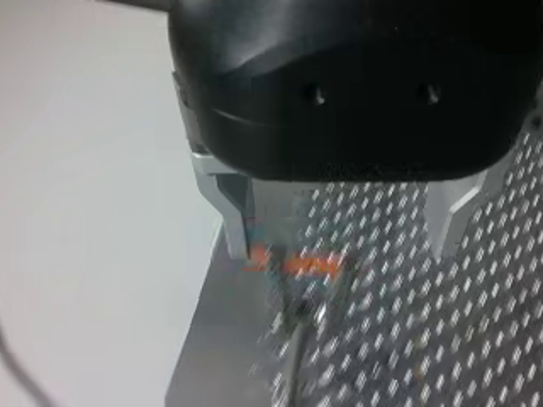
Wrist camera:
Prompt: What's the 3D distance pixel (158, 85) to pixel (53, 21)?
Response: 6.7 inches.

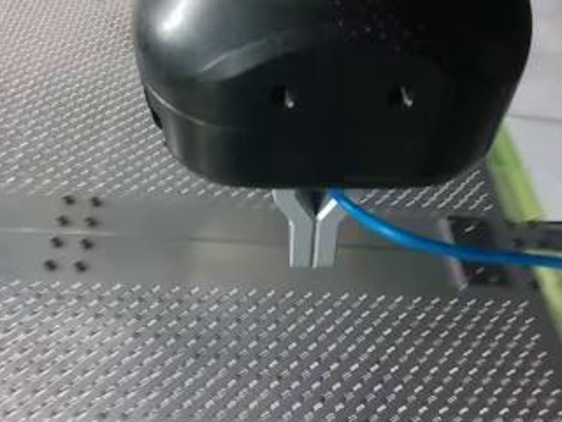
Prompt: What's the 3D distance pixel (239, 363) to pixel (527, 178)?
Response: 18.4 inches.

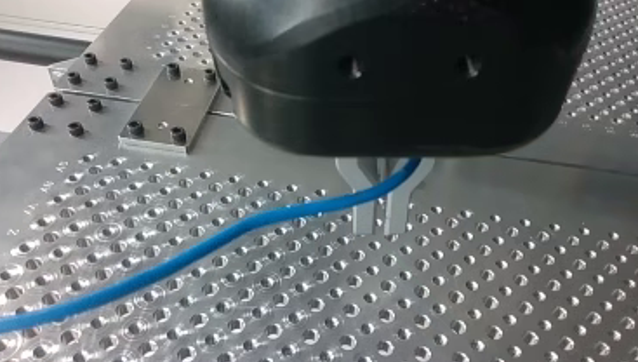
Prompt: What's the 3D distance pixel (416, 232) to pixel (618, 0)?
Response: 19.3 inches.

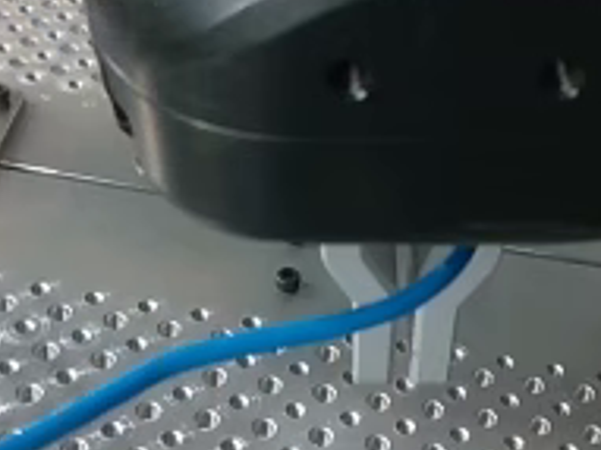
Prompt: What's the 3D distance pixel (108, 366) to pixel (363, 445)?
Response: 3.7 inches.

